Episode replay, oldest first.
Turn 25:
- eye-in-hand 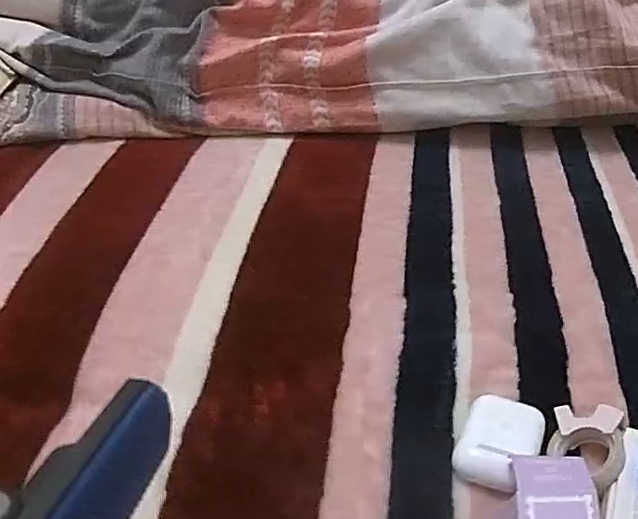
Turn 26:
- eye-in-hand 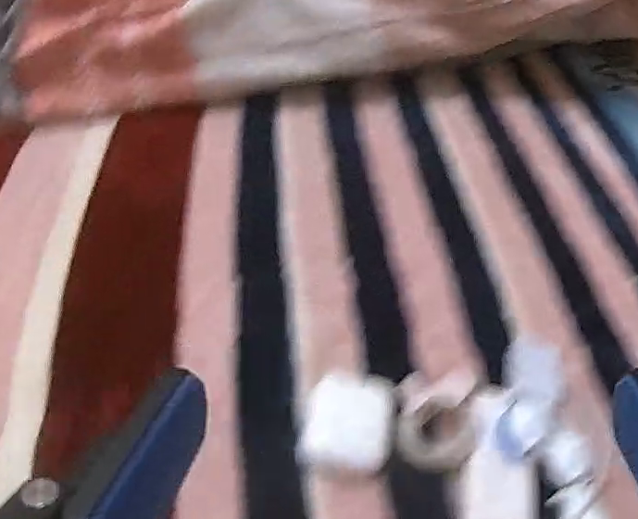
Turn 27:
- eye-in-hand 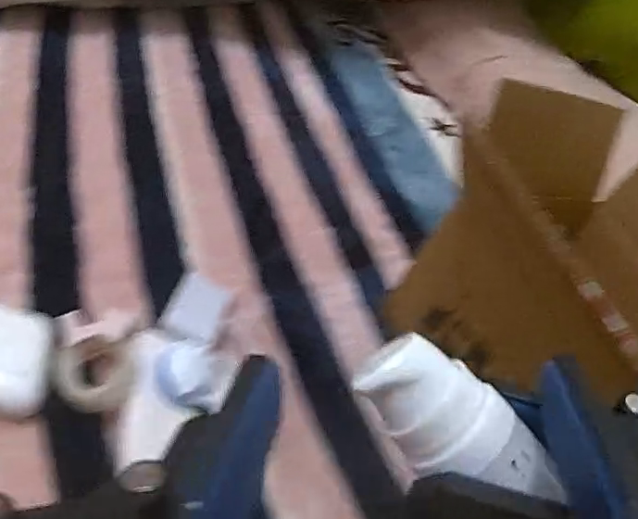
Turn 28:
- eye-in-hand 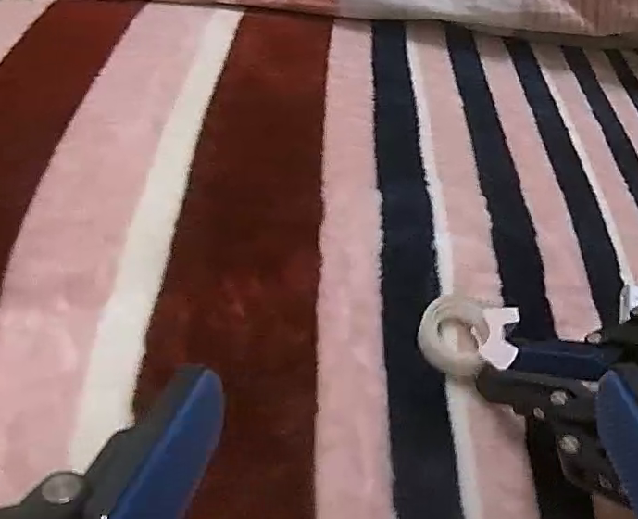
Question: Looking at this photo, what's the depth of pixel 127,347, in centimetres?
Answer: 23.2 cm

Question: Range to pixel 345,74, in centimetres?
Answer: 39.5 cm

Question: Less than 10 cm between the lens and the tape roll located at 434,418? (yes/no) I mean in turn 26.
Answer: no

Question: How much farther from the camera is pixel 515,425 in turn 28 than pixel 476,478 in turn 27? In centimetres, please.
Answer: 14.1 cm

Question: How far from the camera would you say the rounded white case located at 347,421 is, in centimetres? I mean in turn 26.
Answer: 27.3 cm

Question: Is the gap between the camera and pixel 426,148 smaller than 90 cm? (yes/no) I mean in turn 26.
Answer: yes

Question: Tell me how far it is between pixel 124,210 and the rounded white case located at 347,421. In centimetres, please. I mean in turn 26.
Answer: 21.2 cm

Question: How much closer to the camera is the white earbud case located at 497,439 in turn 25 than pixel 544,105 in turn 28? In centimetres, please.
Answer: 17.4 cm

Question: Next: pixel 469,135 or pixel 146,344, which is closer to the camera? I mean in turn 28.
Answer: pixel 146,344

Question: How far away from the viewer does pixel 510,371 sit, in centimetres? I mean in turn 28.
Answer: 24.6 cm

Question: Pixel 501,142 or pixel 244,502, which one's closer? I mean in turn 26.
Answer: pixel 244,502

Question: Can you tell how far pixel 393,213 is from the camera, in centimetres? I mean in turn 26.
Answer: 40.0 cm

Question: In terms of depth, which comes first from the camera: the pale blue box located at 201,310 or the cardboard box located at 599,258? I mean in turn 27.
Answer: the pale blue box

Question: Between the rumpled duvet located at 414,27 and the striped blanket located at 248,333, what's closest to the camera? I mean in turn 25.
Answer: the striped blanket

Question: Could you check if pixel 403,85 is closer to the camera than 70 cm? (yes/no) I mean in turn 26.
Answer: yes

